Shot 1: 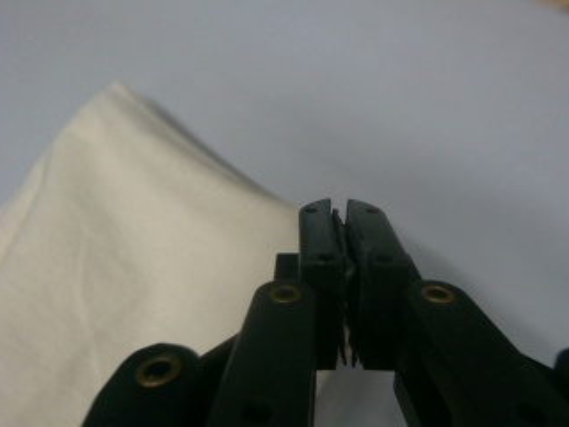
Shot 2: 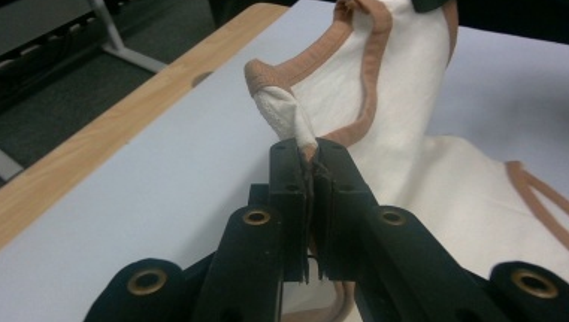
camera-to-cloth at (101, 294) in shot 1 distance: 5.4 inches.
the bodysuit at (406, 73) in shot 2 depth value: 7.2 inches.
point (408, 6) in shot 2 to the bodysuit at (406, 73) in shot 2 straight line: 1.5 inches.
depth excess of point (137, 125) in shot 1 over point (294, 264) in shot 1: 3.0 inches.
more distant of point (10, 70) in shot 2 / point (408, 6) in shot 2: Point (10, 70) in shot 2.
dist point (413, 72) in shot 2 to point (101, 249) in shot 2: 10.8 inches.
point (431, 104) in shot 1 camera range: 6.3 inches.
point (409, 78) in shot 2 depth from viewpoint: 7.2 inches.
